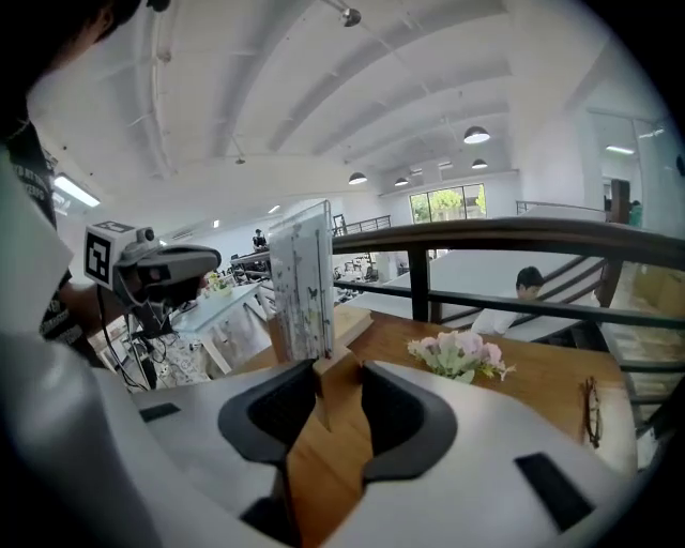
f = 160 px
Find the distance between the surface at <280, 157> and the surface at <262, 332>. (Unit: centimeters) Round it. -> Close to 464 centimeters.
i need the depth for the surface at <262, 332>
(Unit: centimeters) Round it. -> 212 centimeters from the camera.
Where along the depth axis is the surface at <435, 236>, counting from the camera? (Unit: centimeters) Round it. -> Roughly 40 centimeters.
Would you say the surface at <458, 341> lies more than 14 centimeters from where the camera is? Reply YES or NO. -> YES.
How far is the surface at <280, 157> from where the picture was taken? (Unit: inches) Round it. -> 151 inches, roughly.
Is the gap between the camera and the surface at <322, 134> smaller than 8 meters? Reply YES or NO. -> YES.
